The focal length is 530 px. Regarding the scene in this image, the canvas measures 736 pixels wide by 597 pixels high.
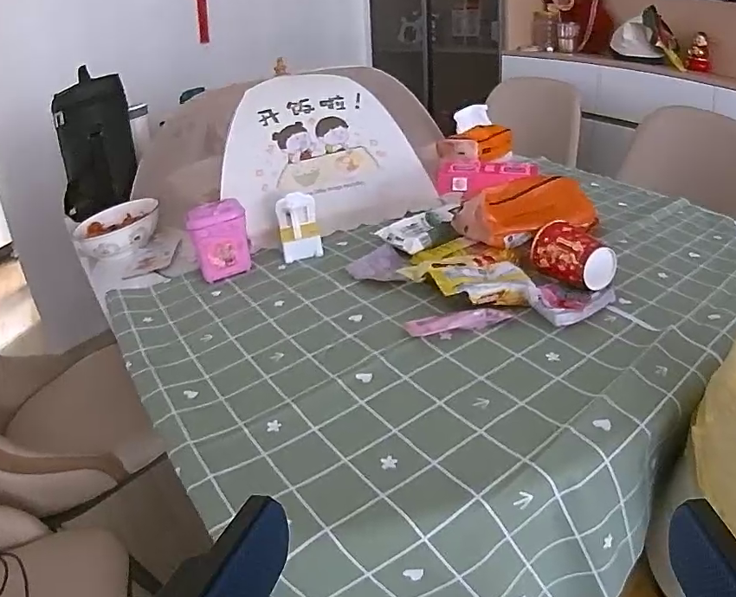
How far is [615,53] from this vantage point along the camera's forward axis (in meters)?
1.564

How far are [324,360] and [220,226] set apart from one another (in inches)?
10.65

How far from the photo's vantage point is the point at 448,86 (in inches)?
83.28

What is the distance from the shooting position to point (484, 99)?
1.993m

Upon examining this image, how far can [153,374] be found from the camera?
1.704 ft

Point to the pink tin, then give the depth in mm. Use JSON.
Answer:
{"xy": [221, 237], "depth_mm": 686}

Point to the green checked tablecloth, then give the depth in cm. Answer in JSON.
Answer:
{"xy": [390, 427], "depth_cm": 42.6}

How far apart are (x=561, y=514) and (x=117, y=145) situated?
3.528 feet

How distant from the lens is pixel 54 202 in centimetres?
186.4

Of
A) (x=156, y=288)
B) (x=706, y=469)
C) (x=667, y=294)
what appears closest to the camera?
(x=706, y=469)

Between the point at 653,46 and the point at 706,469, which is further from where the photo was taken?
the point at 653,46

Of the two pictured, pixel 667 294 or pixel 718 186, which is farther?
pixel 718 186

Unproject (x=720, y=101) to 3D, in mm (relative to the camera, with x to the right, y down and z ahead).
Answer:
(966, -602, 1202)

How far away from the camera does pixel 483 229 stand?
607mm

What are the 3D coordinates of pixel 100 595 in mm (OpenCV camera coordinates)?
(-447, 437, 663)

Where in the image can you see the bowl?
(117, 228)

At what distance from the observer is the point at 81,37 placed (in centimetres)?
169.3

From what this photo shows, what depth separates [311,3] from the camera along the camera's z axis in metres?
2.176

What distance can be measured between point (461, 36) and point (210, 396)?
76.64 inches

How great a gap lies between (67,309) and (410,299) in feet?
6.496
